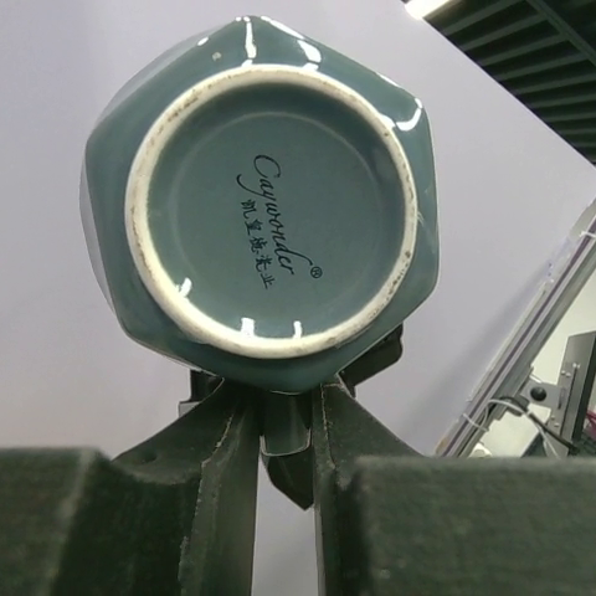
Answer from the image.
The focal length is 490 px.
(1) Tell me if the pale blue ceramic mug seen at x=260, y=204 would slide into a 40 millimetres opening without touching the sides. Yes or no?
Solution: No
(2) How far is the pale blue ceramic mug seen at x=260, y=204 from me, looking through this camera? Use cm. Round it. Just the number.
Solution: 9
